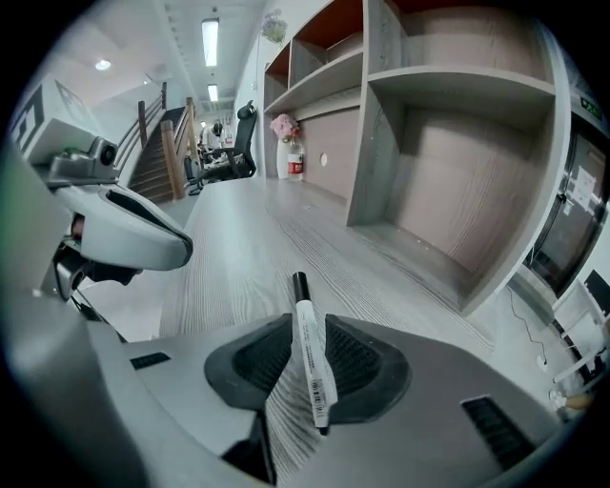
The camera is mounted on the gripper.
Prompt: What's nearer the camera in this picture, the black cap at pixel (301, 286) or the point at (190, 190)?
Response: black cap at pixel (301, 286)

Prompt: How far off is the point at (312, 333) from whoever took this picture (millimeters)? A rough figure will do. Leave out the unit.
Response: 109

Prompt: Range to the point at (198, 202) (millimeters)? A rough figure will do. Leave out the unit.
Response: 402

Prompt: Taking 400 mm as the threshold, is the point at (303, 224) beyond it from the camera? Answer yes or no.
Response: No.

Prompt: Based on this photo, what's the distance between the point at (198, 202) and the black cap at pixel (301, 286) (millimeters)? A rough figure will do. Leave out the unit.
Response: 476

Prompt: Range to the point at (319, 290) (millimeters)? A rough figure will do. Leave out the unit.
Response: 159

